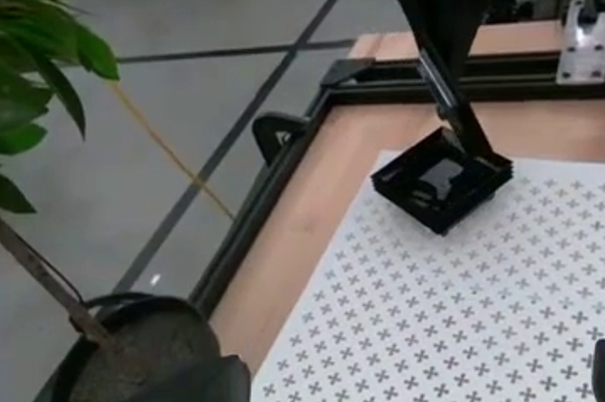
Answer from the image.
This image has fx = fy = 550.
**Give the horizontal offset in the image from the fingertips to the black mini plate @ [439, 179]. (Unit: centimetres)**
Just about 3 cm to the right.

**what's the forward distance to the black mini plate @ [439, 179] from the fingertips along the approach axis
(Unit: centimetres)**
Around 24 cm forward.

